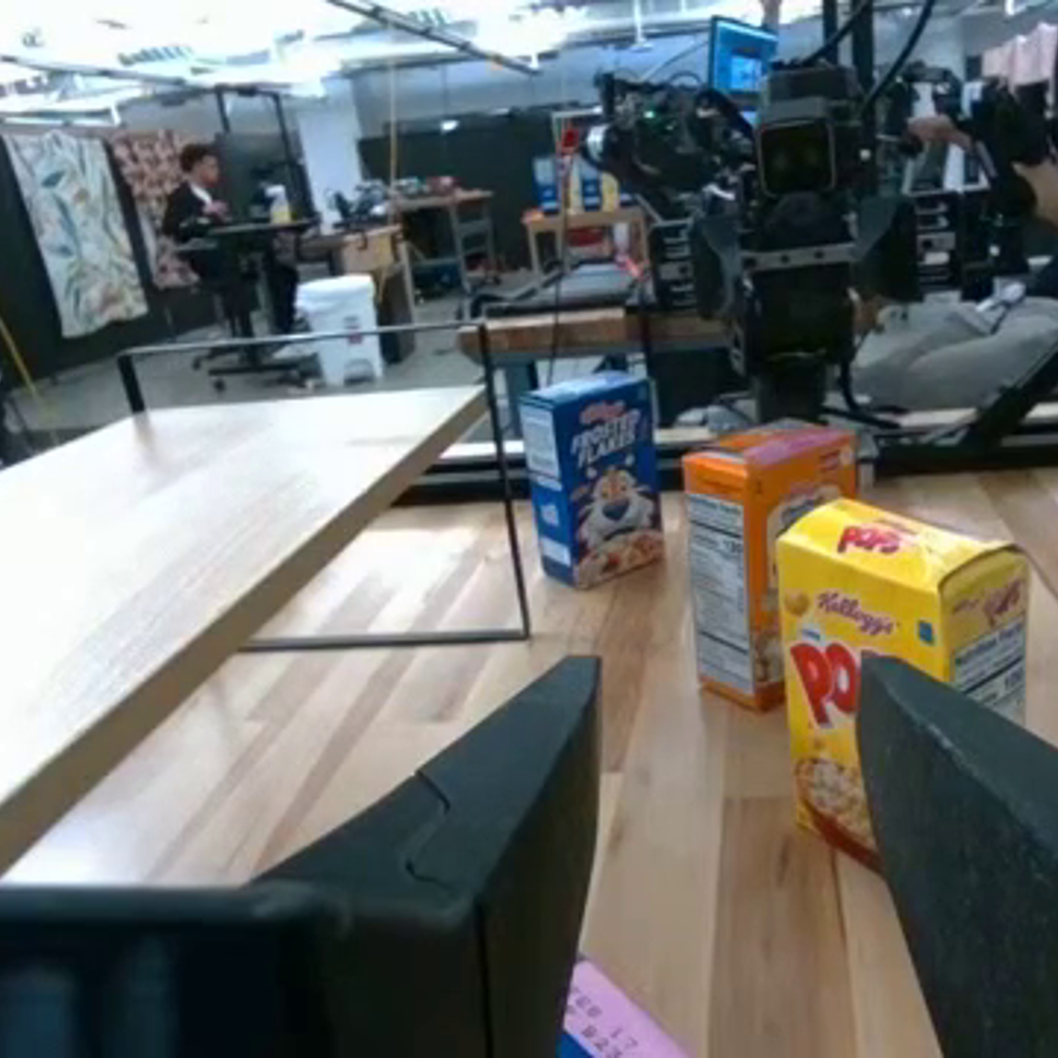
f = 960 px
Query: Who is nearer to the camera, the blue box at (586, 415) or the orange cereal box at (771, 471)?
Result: the orange cereal box
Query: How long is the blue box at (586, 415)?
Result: Somewhere around 0.127 m.
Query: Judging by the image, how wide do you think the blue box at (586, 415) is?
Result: About 0.077 m.
